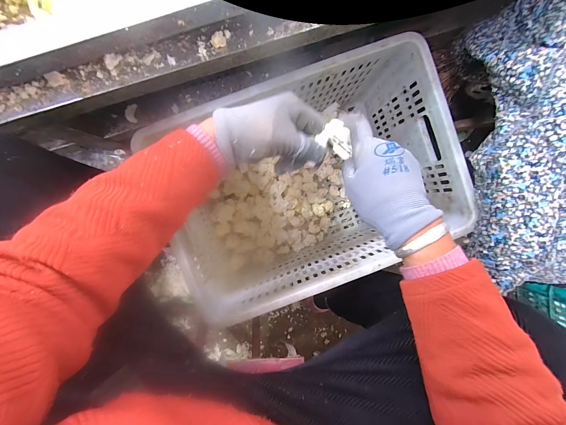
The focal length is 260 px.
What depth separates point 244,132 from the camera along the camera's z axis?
247 mm

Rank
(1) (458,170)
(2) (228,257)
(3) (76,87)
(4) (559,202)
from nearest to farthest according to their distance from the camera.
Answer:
(3) (76,87), (4) (559,202), (1) (458,170), (2) (228,257)

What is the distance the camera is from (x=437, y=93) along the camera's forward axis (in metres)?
0.432

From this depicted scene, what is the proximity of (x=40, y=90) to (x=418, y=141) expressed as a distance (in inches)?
23.13

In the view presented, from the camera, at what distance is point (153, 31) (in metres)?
0.244

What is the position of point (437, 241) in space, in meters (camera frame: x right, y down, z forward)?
(0.140, 0.027, 0.234)

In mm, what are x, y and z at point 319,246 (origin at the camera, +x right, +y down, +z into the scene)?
(93, 87, 652)

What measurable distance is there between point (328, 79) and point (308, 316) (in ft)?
1.945

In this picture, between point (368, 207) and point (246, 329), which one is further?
point (246, 329)

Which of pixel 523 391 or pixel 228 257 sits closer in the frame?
pixel 523 391

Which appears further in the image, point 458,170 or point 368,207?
point 458,170

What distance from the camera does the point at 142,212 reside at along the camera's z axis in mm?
218

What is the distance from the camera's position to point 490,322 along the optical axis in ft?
0.683

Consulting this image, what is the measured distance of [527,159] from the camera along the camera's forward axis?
1.104 ft

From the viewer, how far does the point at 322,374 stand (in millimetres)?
323

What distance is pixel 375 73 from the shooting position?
1.860 ft

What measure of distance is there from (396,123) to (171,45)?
1.520 ft

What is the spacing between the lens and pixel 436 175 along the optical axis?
502 mm

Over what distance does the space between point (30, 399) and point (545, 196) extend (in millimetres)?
521

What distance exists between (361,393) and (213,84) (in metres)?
0.504

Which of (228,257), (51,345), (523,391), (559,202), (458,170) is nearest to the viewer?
(51,345)

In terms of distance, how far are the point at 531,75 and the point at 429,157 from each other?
18.2 centimetres

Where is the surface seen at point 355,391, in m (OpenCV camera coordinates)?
(0.086, 0.211, 0.304)
